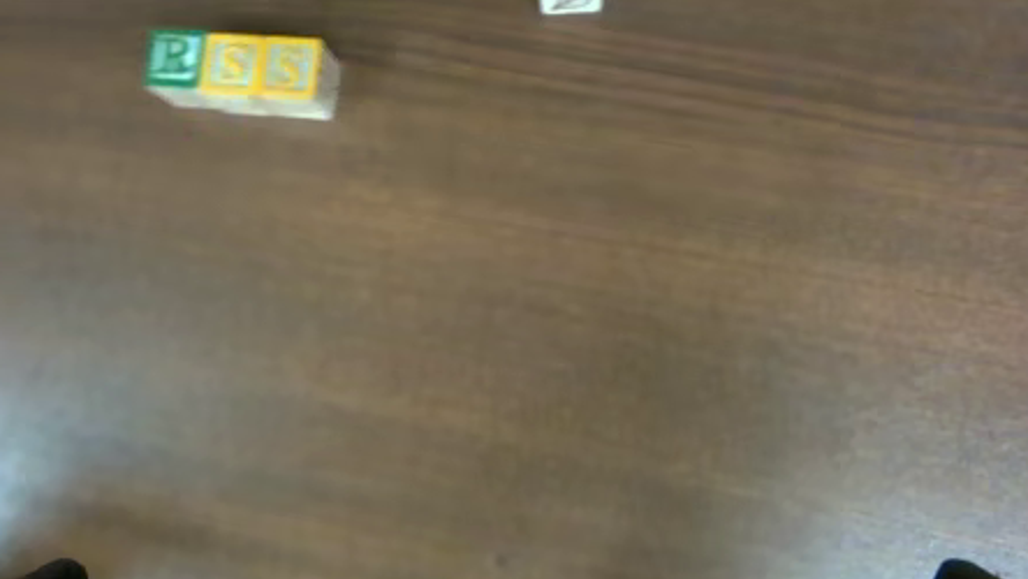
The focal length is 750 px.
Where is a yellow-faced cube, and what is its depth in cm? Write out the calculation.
Pixel: (302, 70)
Endpoints: (297, 117), (304, 39)
Span in the image = √((304 − 297)² + (117 − 39)²) = 78 px
True span ≈ 3.8 cm
Distance from the camera = focal length × true span ÷ span in the image = 750 × 3.8 ÷ 78 = 36.5 cm
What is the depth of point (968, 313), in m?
0.345
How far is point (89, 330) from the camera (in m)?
0.413
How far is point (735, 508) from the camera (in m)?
0.357
